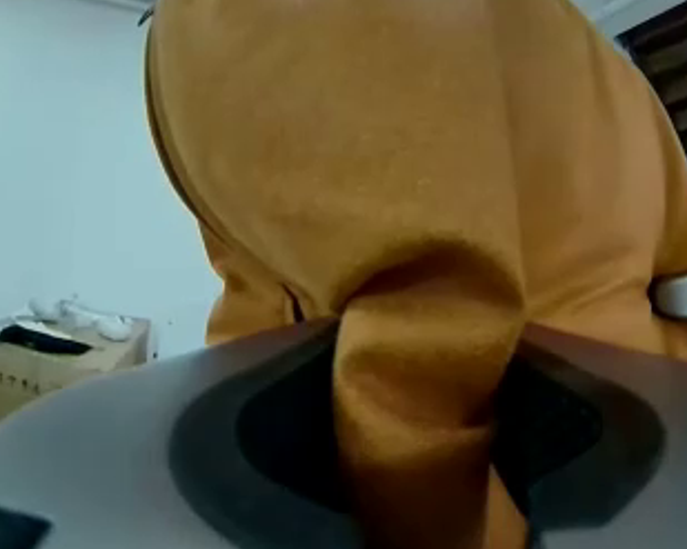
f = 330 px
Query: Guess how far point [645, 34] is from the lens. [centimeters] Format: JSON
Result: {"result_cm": 123.4}
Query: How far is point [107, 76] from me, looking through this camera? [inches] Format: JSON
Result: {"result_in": 66.8}
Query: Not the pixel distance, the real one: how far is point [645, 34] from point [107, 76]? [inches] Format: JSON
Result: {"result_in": 140.6}
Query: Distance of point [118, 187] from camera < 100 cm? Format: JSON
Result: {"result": false}
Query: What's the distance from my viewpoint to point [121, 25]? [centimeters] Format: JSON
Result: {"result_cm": 165.5}
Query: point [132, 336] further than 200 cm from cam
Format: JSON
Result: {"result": false}
